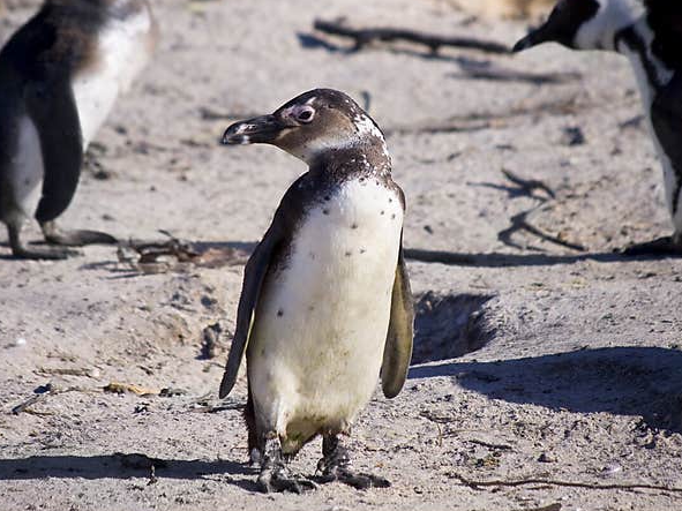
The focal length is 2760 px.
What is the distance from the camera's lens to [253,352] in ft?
22.7

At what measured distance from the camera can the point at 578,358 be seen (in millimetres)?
8219

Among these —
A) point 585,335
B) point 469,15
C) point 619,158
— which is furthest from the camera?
point 469,15

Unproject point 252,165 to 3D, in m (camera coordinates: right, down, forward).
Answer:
(-0.43, -0.44, 13.36)

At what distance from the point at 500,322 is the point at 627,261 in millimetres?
1410

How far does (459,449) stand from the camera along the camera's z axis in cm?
737

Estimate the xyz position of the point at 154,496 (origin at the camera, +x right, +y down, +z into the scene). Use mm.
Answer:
(-445, 574, 6577)

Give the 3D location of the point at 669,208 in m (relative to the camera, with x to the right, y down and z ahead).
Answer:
(1.28, -0.18, 10.78)

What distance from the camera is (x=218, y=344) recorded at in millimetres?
9574

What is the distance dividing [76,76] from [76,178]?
18.9 inches

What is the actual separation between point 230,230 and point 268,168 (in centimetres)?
172

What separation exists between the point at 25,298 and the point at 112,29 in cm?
235

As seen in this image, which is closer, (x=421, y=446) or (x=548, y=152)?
(x=421, y=446)

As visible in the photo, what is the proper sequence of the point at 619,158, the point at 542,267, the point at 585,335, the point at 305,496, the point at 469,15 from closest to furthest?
the point at 305,496 → the point at 585,335 → the point at 542,267 → the point at 619,158 → the point at 469,15

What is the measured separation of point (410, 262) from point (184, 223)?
156 centimetres

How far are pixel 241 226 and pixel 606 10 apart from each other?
5.88 feet

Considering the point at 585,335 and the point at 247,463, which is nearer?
the point at 247,463

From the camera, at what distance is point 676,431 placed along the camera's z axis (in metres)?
7.34

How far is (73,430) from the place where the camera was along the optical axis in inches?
306

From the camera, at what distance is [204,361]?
9.48 m

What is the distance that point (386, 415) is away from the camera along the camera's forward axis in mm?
7910

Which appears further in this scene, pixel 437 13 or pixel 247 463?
pixel 437 13

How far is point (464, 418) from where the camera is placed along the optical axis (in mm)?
7743
